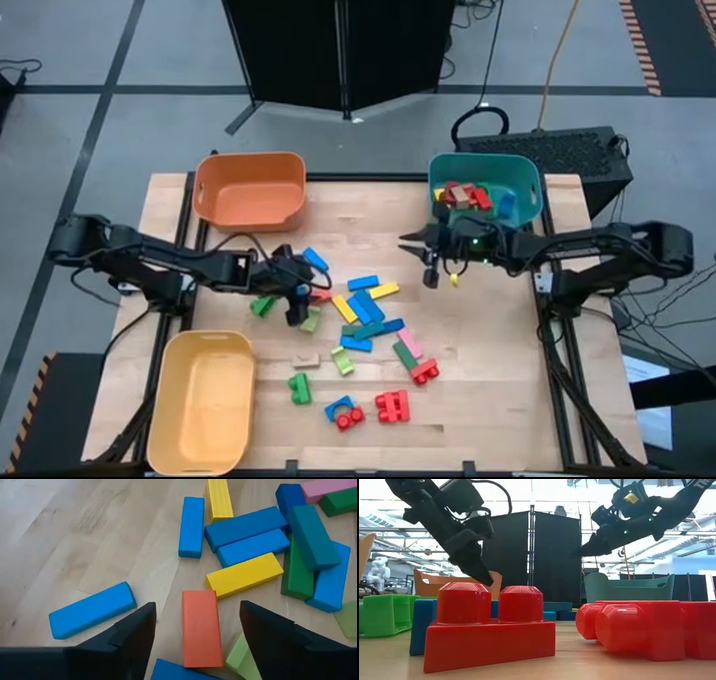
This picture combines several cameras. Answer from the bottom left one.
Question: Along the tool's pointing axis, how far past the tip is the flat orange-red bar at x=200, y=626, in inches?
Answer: 1 inch

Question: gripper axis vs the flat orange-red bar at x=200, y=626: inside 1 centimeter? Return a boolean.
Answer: false

